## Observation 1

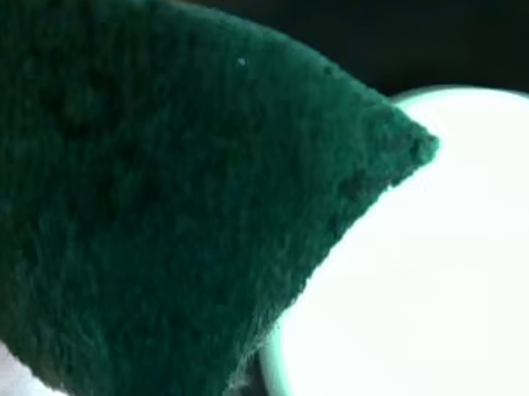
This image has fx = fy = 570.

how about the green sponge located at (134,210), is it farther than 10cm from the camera Nope.
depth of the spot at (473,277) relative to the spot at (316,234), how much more 21.2cm.
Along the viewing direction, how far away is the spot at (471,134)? 28.6cm.
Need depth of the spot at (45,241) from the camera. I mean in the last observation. 7.3cm.
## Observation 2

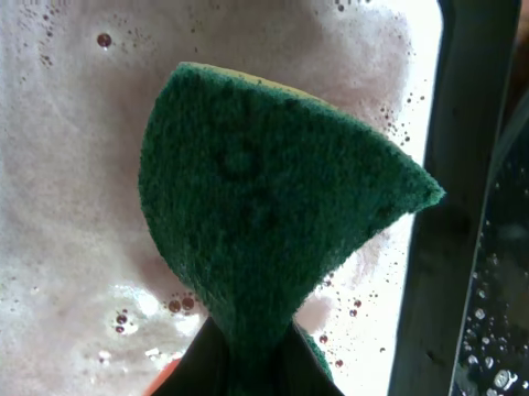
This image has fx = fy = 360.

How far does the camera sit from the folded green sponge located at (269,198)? 7.5cm.
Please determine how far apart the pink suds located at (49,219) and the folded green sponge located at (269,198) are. 9.5cm.
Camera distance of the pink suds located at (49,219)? 12.7cm.
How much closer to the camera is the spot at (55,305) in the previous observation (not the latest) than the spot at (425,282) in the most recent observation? 7.8cm.
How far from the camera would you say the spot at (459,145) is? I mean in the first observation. 28.4cm.
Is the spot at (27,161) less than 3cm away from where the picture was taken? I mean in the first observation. Nope.
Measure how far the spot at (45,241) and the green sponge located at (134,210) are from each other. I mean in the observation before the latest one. 1.4cm.
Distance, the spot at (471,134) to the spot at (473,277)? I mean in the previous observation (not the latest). 6.7cm.
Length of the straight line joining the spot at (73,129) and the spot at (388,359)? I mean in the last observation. 16.3cm.
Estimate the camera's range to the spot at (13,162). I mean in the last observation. 12.2cm.
